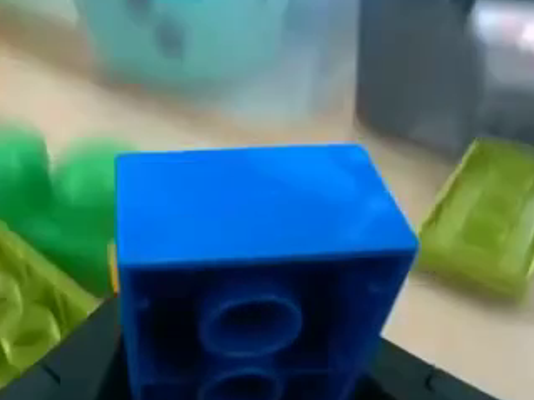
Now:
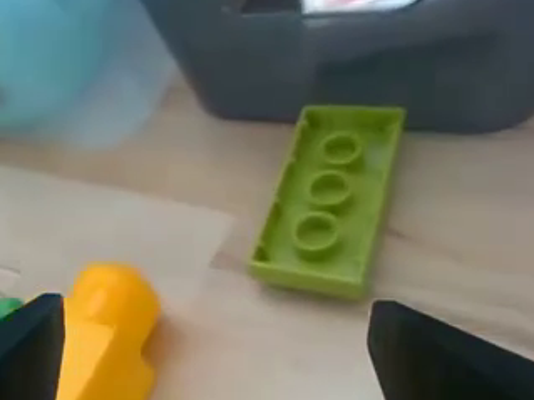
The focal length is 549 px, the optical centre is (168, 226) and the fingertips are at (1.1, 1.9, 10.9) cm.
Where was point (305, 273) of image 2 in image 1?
[469, 250]
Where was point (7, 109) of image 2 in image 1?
[179, 61]
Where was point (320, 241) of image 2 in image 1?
[484, 238]
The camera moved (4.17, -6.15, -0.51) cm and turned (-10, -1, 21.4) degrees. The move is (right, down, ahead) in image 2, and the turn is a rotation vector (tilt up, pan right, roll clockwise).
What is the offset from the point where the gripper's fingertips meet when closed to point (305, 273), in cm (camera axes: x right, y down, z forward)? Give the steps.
Match in image 1: (469, 250)
Lens distortion: small
With the camera's turn undone = (469, 250) rotated by (10, 1, -21.4) degrees = (459, 38)
Disparity in y = 38 - 273 = -235 px
Pixels from centre = 38 - 226 = -188 px
Depth = (focal length * move down - pixels from centre * move ahead) / disparity = (549 * (-6.15) - (-188) * (-0.51)) / (-235) = (-3376.35 - 95.88) / (-235) = -3472.23 / (-235) = 14.8 cm
Right of the camera = (x - centre x) * depth / focal length = (305 - 168) * 14.8 / 549 = 3.7 cm
Down from the camera = (y - centre y) * depth / focal length = (273 - 226) * 14.8 / 549 = 1.3 cm
From the fingertips = (right, down, depth) - fingertips = (3.7, 1.3, 14.8) - (1.1, 1.9, 10.9) = (2.6, -0.6, 3.9) cm
Between the fingers? no
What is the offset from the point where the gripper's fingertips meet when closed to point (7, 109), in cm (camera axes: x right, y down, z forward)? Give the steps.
Match in image 1: (179, 61)
Lens distortion: small
With the camera's turn undone = (179, 61) rotated by (10, 1, -21.4) degrees = (106, -42)
Disparity in y = -42 - 109 = -151 px
Pixels from centre = -42 - 226 = -268 px
Depth = (focal length * move down - pixels from centre * move ahead) / disparity = (549 * (-6.15) - (-268) * (-0.51)) / (-151) = (-3376.35 - 136.68) / (-151) = -3513.03 / (-151) = 23.3 cm
Right of the camera = (x - centre x) * depth / focal length = (7 - 168) * 23.3 / 549 = -6.8 cm
Down from the camera = (y - centre y) * depth / focal length = (109 - 226) * 23.3 / 549 = -5.0 cm
From the fingertips = (right, down, depth) - fingertips = (-6.8, -5.0, 23.3) - (1.1, 1.9, 10.9) = (-7.9, -6.9, 12.4) cm
Between the fingers? no
